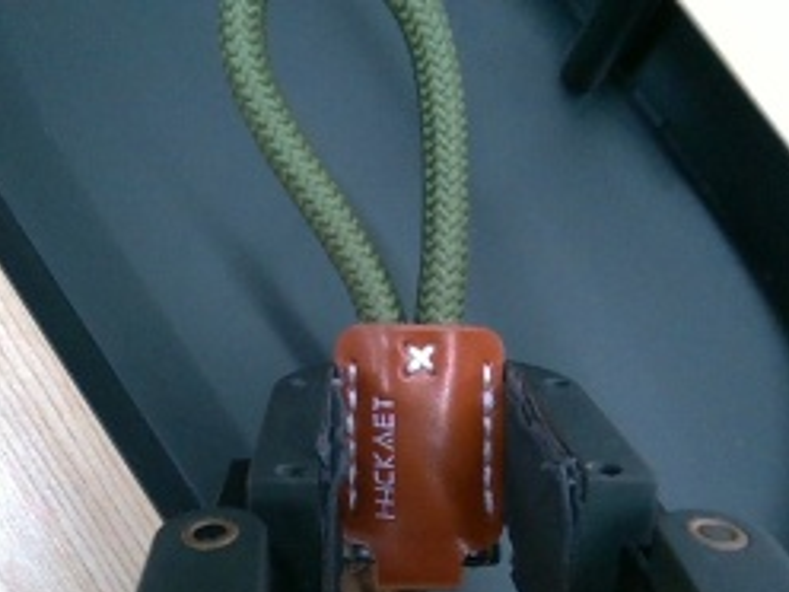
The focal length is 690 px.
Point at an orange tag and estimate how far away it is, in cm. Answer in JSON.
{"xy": [421, 373], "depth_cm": 9.6}
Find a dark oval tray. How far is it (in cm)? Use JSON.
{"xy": [672, 281], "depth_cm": 17.3}
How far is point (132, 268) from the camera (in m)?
0.173
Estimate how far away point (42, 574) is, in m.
0.166
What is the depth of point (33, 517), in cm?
16.7
